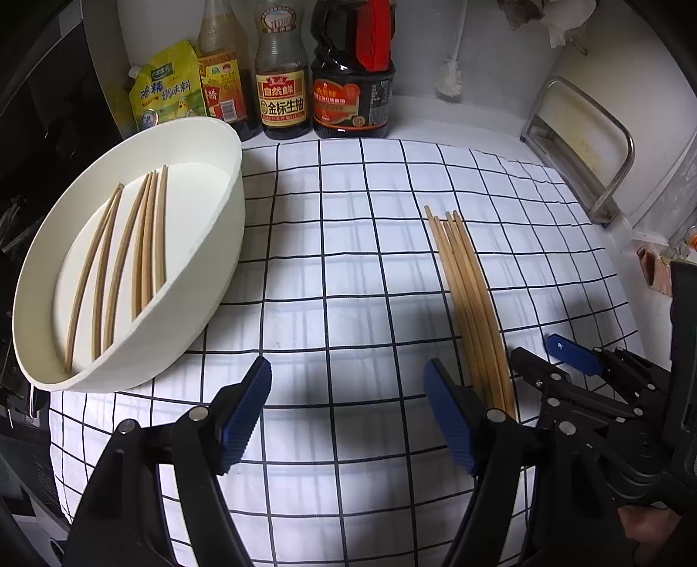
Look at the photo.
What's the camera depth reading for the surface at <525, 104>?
about 31.0cm
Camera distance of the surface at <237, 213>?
about 16.6cm
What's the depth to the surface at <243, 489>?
about 13.1cm
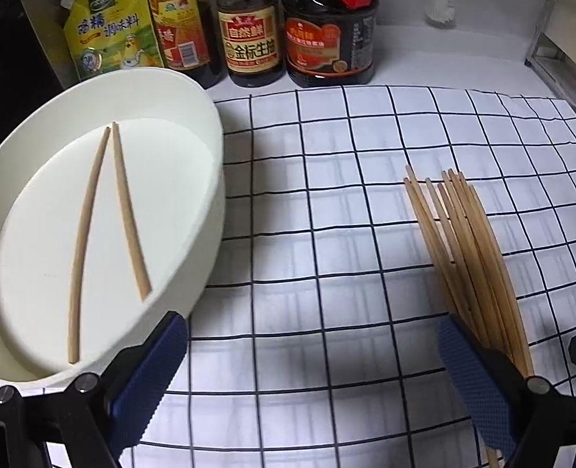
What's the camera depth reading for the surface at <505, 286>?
about 21.2cm
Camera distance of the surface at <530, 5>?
about 29.3cm
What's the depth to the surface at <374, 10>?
about 26.3cm
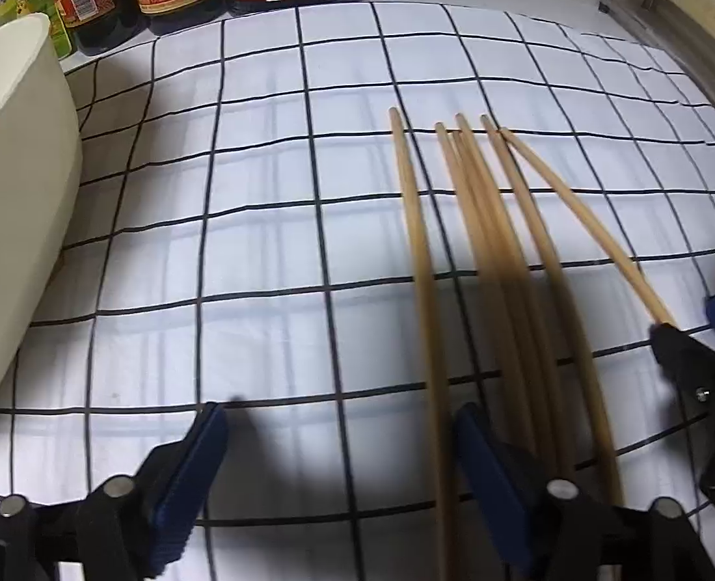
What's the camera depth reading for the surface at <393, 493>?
about 11.2cm
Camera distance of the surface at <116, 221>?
about 15.5cm
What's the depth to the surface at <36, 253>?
about 11.8cm
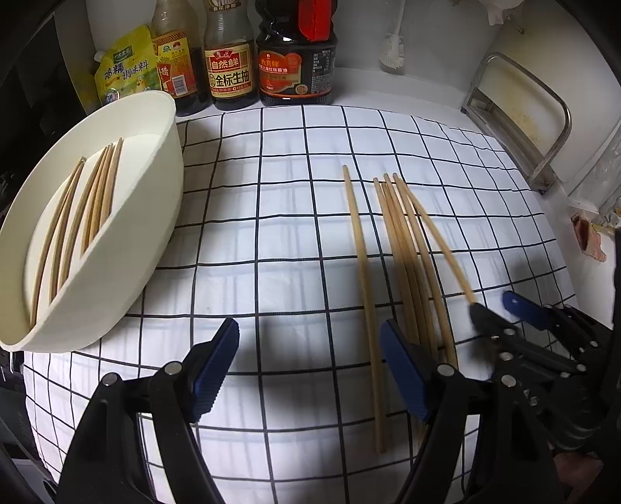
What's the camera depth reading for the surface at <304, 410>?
about 12.7cm
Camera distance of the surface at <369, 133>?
about 23.2cm
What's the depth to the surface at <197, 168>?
about 21.1cm
